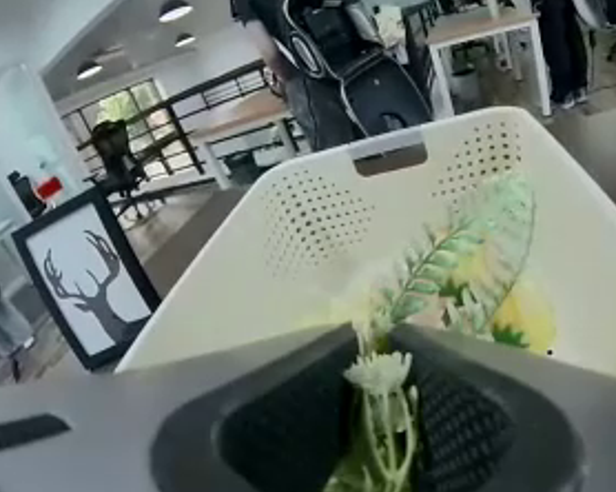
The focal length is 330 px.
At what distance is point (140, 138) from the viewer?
14.673 feet

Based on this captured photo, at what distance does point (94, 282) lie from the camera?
425 millimetres

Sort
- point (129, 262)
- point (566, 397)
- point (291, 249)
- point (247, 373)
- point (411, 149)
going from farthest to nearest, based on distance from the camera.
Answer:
point (129, 262) > point (291, 249) > point (411, 149) > point (247, 373) > point (566, 397)

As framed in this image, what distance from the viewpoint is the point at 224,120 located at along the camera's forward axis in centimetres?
191.5

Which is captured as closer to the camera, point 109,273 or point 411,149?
point 411,149

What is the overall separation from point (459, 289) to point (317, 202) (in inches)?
9.62

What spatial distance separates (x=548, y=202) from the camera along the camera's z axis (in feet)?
0.642

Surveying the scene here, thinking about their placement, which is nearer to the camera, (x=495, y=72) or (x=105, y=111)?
(x=495, y=72)

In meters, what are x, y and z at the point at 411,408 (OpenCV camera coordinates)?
(0.030, 0.053, 0.103)

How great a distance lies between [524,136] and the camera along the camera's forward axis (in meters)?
0.217

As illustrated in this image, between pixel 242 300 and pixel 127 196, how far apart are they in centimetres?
421.5

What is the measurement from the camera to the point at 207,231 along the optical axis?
0.660 meters

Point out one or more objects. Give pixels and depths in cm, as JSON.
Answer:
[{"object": "basket", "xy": [322, 229], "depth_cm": 36.3}, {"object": "yellow flower", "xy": [462, 260], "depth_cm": 11.0}]

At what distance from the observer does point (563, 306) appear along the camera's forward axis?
195 mm

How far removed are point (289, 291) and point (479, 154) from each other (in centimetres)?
21.6

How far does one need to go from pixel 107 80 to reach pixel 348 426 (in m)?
6.403

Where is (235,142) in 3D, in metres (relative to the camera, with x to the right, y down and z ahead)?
(-0.692, -0.930, 3.046)

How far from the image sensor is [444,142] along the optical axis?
0.269 meters
